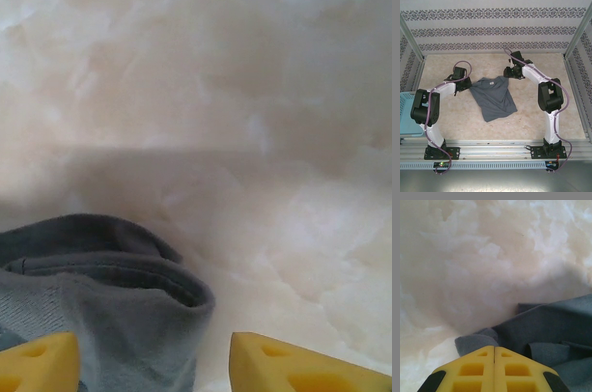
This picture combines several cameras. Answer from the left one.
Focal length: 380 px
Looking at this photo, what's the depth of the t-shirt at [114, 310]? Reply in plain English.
Measured from the camera, the t-shirt at [114, 310] is 11.5 cm away.

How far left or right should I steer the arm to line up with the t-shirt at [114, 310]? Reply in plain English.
In the left-right direction, the t-shirt at [114, 310] is displaced from the claw by 1.2 cm to the left.

